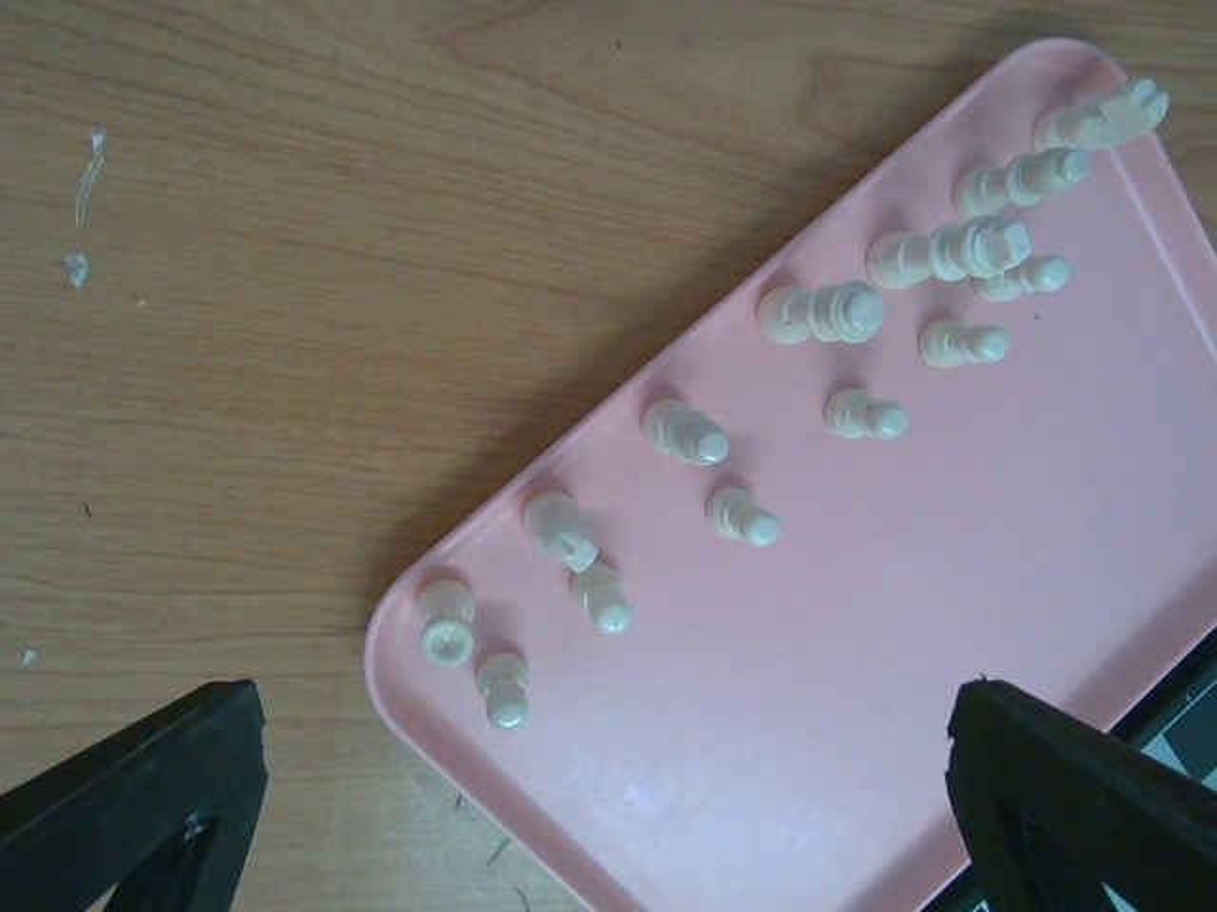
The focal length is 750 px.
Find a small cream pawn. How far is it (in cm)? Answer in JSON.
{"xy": [947, 342], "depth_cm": 23.8}
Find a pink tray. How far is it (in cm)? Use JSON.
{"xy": [736, 751], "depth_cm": 25.6}
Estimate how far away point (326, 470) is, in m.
0.213
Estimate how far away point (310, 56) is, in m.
0.197
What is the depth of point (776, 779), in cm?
26.1
